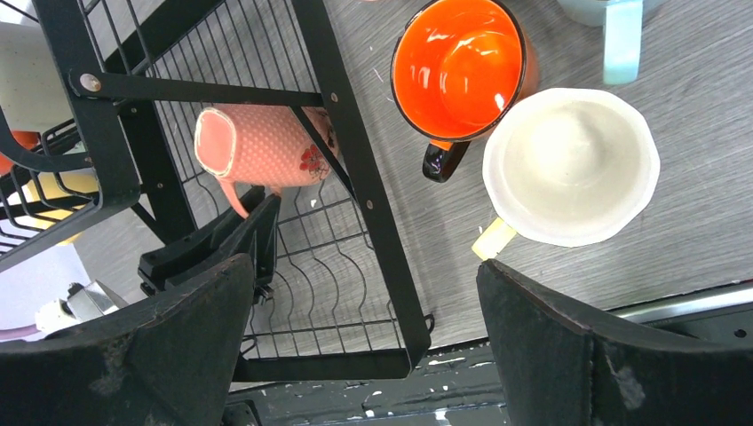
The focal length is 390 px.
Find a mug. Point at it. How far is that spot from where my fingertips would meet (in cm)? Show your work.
Where the fingertips would meet: at (364, 264), depth ≈ 14.9 cm
Mug: at (571, 154), depth ≈ 28.3 cm
Ahead = object depth - fingertip depth = 28.3 - 14.9 = 13.4 cm
Right of the fingertips ≈ 15.1 cm
Down from the fingertips ≈ -6.5 cm
Distance = √(ahead² + right² + down²) = √(13.4² + 15.1² + (-6.5)²) = 21.2 cm
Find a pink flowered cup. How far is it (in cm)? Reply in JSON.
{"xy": [255, 148], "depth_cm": 28.9}
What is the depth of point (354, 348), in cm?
41.4
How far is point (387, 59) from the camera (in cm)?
34.7
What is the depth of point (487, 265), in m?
0.137
